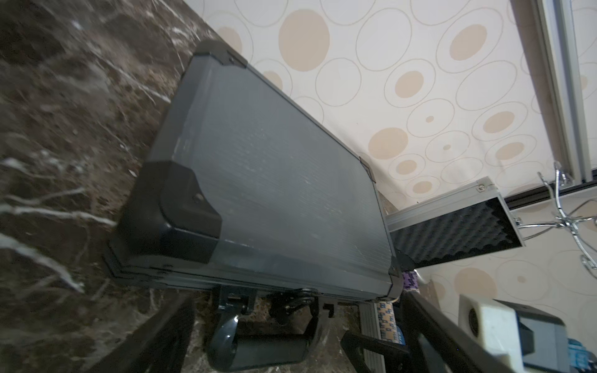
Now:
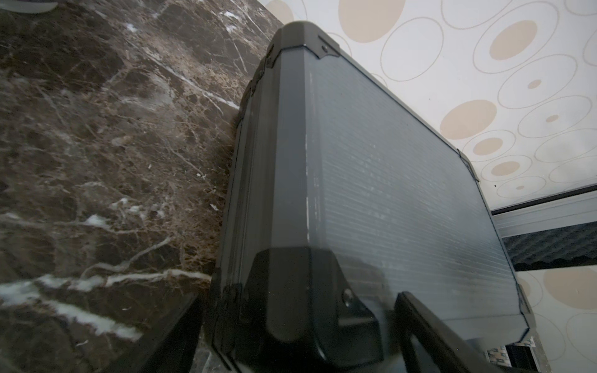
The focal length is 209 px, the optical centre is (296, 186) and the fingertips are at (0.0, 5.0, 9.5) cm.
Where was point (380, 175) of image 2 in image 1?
[261, 147]
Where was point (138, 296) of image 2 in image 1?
[44, 226]
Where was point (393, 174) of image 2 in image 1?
[274, 152]
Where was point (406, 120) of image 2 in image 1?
[306, 123]
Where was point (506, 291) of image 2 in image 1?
[378, 256]
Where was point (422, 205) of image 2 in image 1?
[299, 178]
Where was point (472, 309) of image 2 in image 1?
[330, 251]
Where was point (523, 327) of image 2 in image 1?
[387, 282]
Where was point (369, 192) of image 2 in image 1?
[245, 153]
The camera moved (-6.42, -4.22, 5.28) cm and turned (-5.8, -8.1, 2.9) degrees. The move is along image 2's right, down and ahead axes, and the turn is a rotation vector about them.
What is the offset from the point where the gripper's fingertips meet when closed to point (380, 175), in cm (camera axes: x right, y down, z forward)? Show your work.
Same point in image 1: (261, 147)
Lens distortion: small
Without the rotation = (261, 147) rotated by (5.8, 8.1, -2.9) degrees = (288, 126)
Disparity in x = 288 - 380 = -92 px
Pixels from centre = 288 - 296 = -8 px
Depth = (focal length × move right - pixels from centre × move ahead) / disparity = (209 × (-6.42) - (-8) × 5.28) / (-92) = (-1341.78 - (-42.24)) / (-92) = -1299.54 / (-92) = 14.1 cm
Right of the camera = (x - centre x) × depth / focal length = (380 - 296) × 14.1 / 209 = 5.7 cm
Down from the camera = (y - centre y) × depth / focal length = (175 - 186) × 14.1 / 209 = -0.7 cm
From the fingertips = (right, down, depth) - fingertips = (5.7, -0.7, 14.1) - (0.0, 5.0, 9.5) = (5.7, -5.7, 4.6) cm
Between the fingers? no
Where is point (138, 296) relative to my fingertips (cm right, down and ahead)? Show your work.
Same point in image 1: (44, 226)
Lens distortion: small
Without the rotation = (44, 226) rotated by (5.8, 8.1, -2.9) degrees = (111, 211)
Disparity in y = 211 - 296 = -85 px
Pixels from centre = 211 - 186 = 25 px
Depth = (focal length × move down - pixels from centre × move ahead) / disparity = (209 × (-4.22) - 25 × 5.28) / (-85) = (-881.98 - 132) / (-85) = -1013.98 / (-85) = 11.9 cm
Right of the camera ≈ -9.0 cm
Down from the camera ≈ 5.9 cm
From the fingertips = (right, down, depth) - fingertips = (-9.0, 5.9, 11.9) - (0.0, 5.0, 9.5) = (-9.0, 0.9, 2.4) cm
Between the fingers? no
